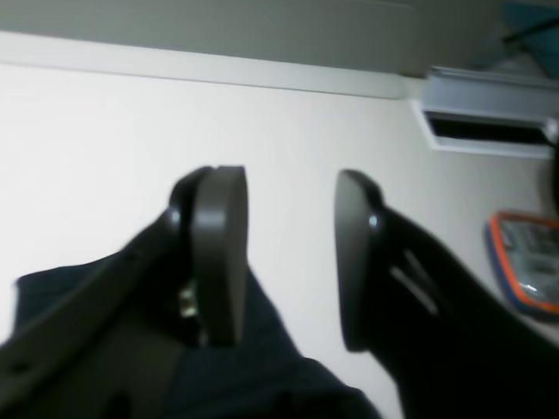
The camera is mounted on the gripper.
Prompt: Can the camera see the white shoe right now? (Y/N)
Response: N

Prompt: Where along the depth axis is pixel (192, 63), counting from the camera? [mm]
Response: approximately 497 millimeters

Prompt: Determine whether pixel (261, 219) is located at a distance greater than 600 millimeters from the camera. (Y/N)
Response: N

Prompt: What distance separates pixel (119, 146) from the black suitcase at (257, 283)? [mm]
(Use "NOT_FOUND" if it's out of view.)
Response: NOT_FOUND

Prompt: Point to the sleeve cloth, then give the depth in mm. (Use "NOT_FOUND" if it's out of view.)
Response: (251, 390), 303 millimeters

